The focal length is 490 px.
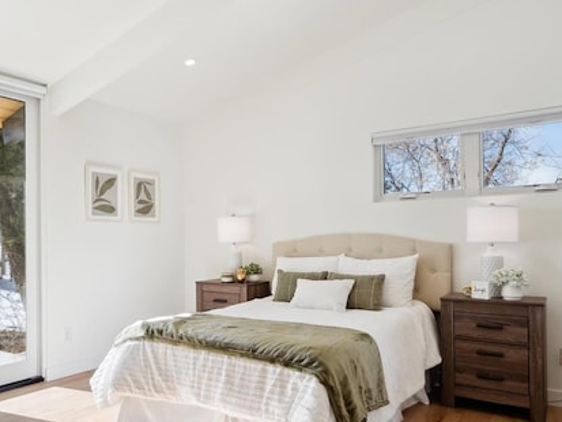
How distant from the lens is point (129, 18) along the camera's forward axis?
11.6 feet

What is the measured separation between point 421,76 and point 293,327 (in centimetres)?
243

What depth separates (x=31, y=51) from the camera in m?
3.57

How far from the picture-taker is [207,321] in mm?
2944

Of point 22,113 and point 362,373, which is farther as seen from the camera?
point 22,113

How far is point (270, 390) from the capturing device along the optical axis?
7.72ft

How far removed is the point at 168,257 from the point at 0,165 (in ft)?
6.42

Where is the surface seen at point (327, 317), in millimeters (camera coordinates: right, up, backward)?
(298, -703, -3243)

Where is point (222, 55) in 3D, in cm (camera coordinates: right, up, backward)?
(-51, 132, -423)

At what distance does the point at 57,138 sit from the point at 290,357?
2.94 m

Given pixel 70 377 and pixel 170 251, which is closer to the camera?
pixel 70 377

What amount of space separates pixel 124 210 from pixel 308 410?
3.14 m

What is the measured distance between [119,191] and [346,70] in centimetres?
239

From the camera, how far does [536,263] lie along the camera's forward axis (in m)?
3.67

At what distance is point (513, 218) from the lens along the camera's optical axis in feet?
11.3

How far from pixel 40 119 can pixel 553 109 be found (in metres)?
3.96

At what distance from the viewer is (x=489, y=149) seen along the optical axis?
3.94 meters

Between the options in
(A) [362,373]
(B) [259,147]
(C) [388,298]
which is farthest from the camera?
(B) [259,147]

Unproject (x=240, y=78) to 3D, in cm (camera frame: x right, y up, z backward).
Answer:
(-40, 126, -474)

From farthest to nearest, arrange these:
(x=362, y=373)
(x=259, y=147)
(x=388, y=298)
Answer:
(x=259, y=147) > (x=388, y=298) > (x=362, y=373)

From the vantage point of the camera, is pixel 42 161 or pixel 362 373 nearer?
pixel 362 373

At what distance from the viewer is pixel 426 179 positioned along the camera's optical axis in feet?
13.7

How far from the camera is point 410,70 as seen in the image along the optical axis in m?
4.20
